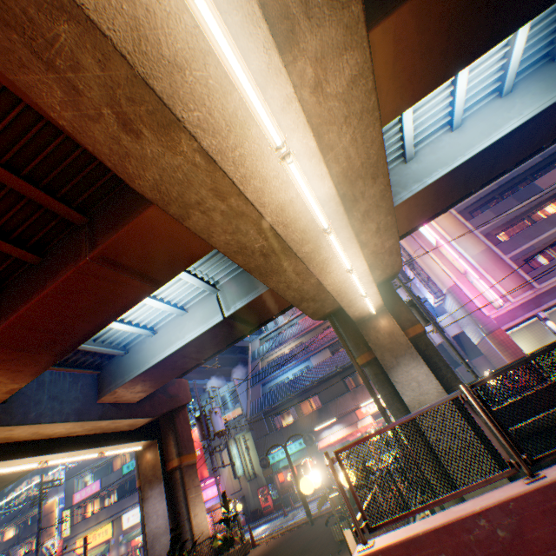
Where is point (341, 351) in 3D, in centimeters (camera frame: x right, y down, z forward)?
(598, 687, 2602)

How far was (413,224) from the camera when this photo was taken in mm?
10914

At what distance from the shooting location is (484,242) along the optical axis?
23.8m

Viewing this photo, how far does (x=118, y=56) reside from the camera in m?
3.60

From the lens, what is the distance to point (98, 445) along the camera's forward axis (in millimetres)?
12602

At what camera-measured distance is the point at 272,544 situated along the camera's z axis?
39.6 ft

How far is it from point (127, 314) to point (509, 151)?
598 inches

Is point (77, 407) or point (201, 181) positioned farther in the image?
point (77, 407)

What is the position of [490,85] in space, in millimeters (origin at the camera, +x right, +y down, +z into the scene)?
(6966, -6311, 9117)

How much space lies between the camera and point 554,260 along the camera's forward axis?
21.3 meters

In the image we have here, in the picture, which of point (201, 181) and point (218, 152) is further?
point (201, 181)

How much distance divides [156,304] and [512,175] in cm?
3108

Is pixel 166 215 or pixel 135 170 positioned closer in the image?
pixel 135 170

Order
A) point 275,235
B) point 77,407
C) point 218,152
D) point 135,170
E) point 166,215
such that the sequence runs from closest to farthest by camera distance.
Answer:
1. point 218,152
2. point 135,170
3. point 166,215
4. point 275,235
5. point 77,407

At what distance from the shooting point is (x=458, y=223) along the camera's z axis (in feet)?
83.8

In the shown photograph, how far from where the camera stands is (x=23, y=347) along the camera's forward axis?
25.7ft

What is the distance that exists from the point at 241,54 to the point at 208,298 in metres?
9.37

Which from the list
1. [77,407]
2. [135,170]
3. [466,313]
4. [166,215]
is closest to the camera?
[135,170]

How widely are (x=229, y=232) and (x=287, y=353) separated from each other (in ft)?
85.2

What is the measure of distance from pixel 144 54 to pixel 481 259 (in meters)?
27.9

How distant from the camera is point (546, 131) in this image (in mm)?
9523

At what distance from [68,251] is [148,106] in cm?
485

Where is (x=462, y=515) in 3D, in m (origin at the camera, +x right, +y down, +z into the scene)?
(2.43, 3.13, 3.66)
